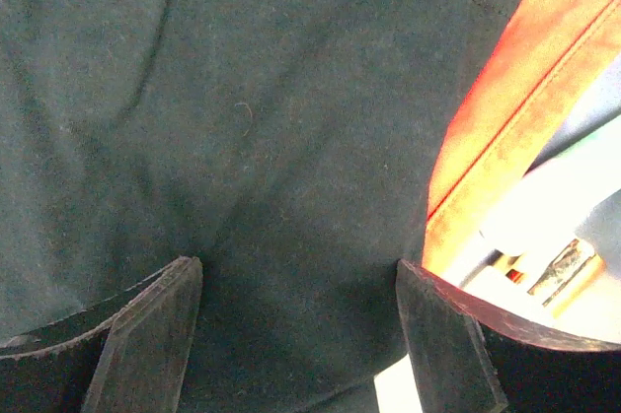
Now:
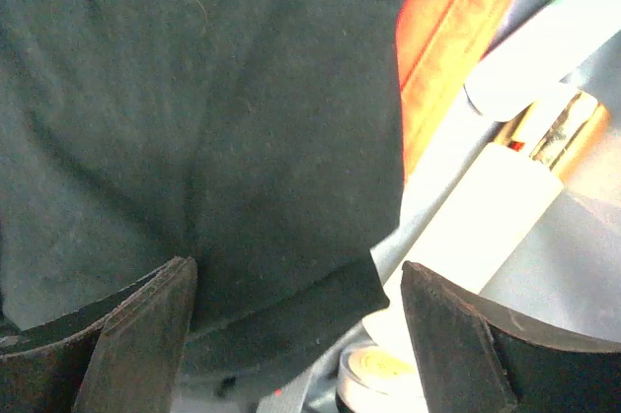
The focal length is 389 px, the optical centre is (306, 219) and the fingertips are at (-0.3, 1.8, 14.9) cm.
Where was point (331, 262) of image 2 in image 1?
[337, 384]
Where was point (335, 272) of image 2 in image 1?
[339, 394]
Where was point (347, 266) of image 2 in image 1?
[351, 389]
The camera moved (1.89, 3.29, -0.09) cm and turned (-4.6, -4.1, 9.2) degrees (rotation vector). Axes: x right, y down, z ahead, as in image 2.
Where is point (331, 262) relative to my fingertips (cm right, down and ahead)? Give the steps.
Match in image 1: (337, 384)
Lens distortion: small
Without the rotation = (337, 384) rotated by (4.6, 4.1, -9.2) degrees = (387, 341)
Disparity in y = 341 - 262 = 79 px
Pixels from centre = 341 - 219 = 122 px
Depth = (focal length * move down - pixels from centre * move ahead) / disparity = (389 * 3.29 - 122 * (-0.09)) / 79 = (1279.81 - (-10.98)) / 79 = 1290.79 / 79 = 16.3 cm
Right of the camera = (x - centre x) * depth / focal length = (331 - 306) * 16.3 / 389 = 1.0 cm
Down from the camera = (y - centre y) * depth / focal length = (262 - 219) * 16.3 / 389 = 1.8 cm
Offset = (right, down, depth) - fingertips = (1.0, 1.8, 16.3) - (-0.3, 1.8, 14.9) = (1.3, 0.0, 1.4) cm
Between the fingers? maybe
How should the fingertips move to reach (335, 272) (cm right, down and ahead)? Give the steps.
Match in image 1: (339, 394)
Lens distortion: small
Without the rotation = (339, 394) rotated by (4.6, 4.1, -9.2) degrees = (390, 350)
Disparity in y = 350 - 272 = 78 px
Pixels from centre = 350 - 219 = 131 px
Depth = (focal length * move down - pixels from centre * move ahead) / disparity = (389 * 3.29 - 131 * (-0.09)) / 78 = (1279.81 - (-11.79)) / 78 = 1291.6 / 78 = 16.6 cm
Right of the camera = (x - centre x) * depth / focal length = (335 - 306) * 16.6 / 389 = 1.2 cm
Down from the camera = (y - centre y) * depth / focal length = (272 - 219) * 16.6 / 389 = 2.3 cm
Offset = (right, down, depth) - fingertips = (1.2, 2.3, 16.6) - (-0.3, 1.8, 14.9) = (1.5, 0.5, 1.7) cm
Between the fingers? maybe
